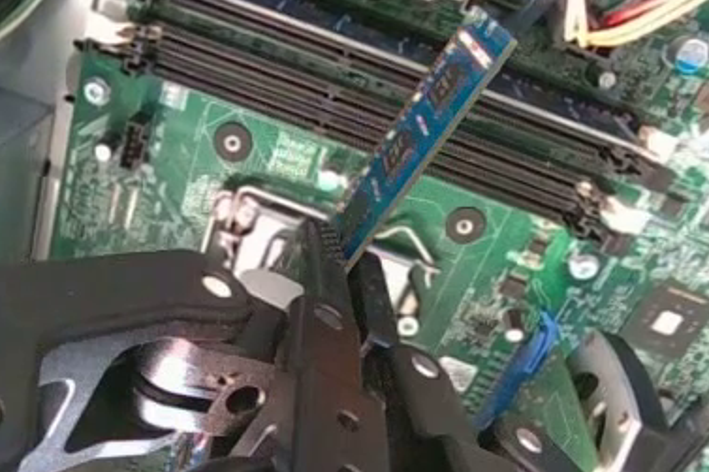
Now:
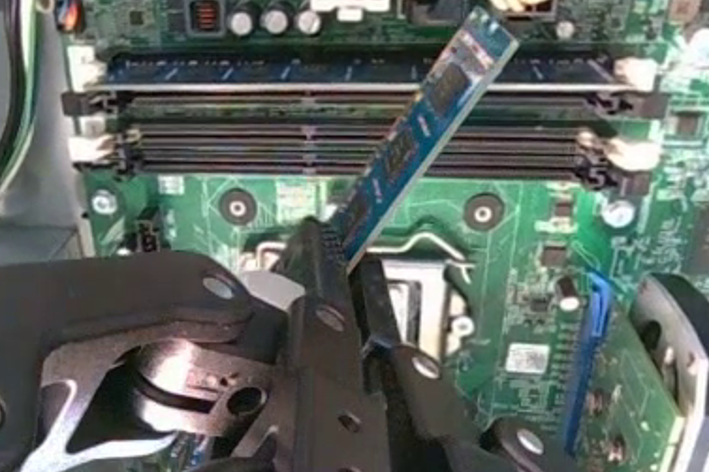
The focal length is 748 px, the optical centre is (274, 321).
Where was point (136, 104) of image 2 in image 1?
[168, 2]
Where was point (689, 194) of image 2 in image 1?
[649, 268]
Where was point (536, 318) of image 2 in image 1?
[475, 340]
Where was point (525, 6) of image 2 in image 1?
[588, 45]
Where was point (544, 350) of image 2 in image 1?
[471, 371]
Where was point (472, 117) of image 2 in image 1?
[488, 131]
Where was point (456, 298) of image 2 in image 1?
[411, 297]
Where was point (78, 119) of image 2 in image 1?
out of view
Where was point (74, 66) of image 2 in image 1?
out of view
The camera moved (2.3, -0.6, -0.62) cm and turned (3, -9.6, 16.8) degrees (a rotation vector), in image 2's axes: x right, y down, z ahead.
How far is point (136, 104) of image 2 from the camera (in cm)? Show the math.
In image 1: (168, 2)
Lens distortion: small
Corrected for the turn = (168, 2) rotated by (-3, 9.6, -16.8) degrees = (215, 77)
Parallax in x = 215 - 136 = 79 px
Pixels from centre = 215 - 274 = -59 px
Depth = (focal length * move right - pixels from centre * move ahead) / parallax = (748 * 2.3 - (-59) * (-0.62)) / 79 = (1720.4 - 36.58) / 79 = 1683.82 / 79 = 21.3 cm
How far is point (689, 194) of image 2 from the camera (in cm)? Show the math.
In image 1: (649, 268)
Lens distortion: small
Corrected for the turn = (649, 268) rotated by (-3, 9.6, -16.8) degrees = (787, 168)
Parallax in x = 787 - 689 = 98 px
Pixels from centre = 787 - 274 = 513 px
Depth = (focal length * move right - pixels from centre * move ahead) / parallax = (748 * 2.3 - 513 * (-0.62)) / 98 = (1720.4 - (-318.06)) / 98 = 2038.46 / 98 = 20.8 cm
